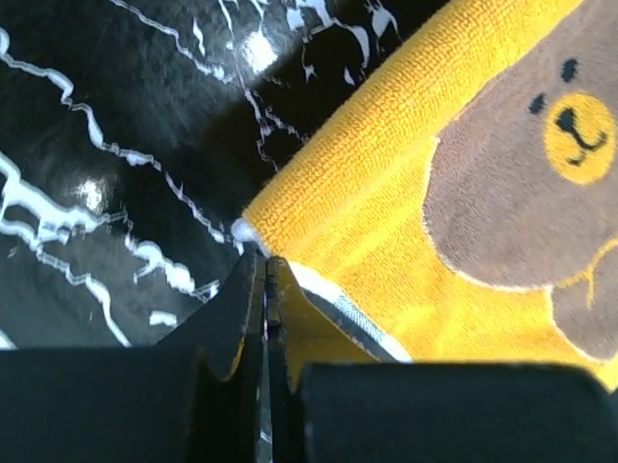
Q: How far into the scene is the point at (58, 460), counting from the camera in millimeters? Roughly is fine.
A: I'd estimate 31mm.
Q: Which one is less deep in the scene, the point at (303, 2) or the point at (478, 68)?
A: The nearer one is the point at (478, 68).
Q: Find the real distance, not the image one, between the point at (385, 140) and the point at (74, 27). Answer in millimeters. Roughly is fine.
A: Looks like 112mm.
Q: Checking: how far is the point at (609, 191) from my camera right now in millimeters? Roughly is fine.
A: 243mm.
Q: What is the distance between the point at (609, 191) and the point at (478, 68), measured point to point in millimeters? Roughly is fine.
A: They're about 131mm apart.
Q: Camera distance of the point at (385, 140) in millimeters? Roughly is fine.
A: Roughly 140mm.
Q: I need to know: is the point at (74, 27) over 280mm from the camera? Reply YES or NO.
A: NO.
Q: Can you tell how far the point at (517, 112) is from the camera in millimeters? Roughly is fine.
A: Approximately 212mm.
